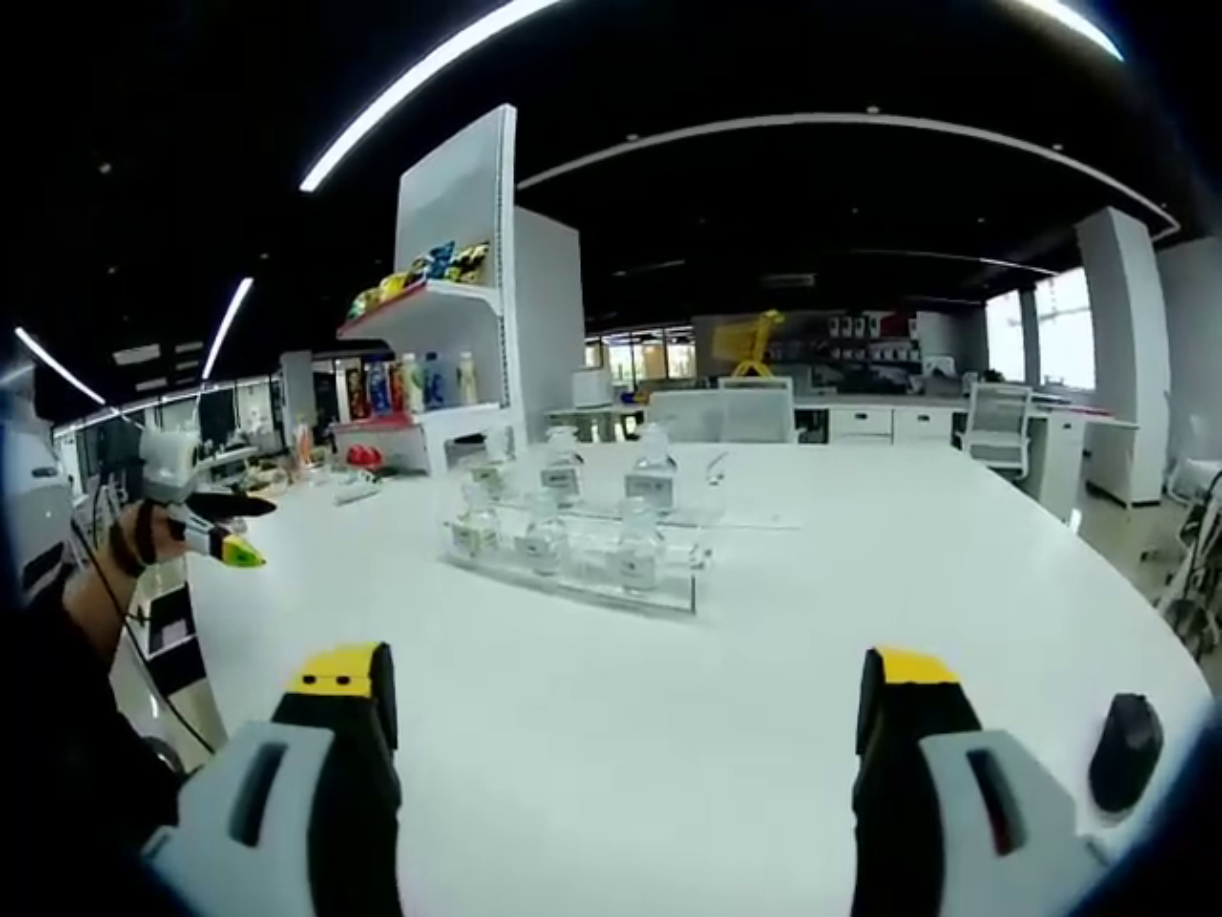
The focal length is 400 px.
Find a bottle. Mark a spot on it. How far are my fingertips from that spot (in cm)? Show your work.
Where the fingertips would meet: pixel (660, 624), depth ~ 12.8 cm
Bottle: pixel (638, 549), depth ~ 36.1 cm
Forward = object depth - fingertip depth = 36.1 - 12.8 = 23.3 cm
Right of the fingertips ~ -0.1 cm
Down from the fingertips ~ 2.6 cm
Straight-line distance = sqrt(forward**2 + right**2 + down**2) = sqrt(23.3**2 + (-0.1)**2 + 2.6**2) = 23.4 cm
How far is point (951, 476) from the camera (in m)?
0.624
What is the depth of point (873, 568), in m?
0.367
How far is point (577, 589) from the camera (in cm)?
39.1
